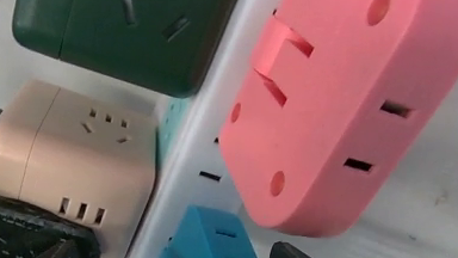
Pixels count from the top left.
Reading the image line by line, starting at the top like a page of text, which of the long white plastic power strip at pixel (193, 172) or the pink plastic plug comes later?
The long white plastic power strip.
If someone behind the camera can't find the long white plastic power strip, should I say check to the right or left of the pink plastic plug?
Left.
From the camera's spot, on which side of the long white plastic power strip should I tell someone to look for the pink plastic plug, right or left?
Right.
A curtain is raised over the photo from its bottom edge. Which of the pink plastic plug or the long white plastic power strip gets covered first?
The long white plastic power strip.
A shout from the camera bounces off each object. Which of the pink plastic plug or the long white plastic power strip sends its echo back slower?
The long white plastic power strip.
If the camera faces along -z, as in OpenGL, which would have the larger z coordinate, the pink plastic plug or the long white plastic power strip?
The pink plastic plug.
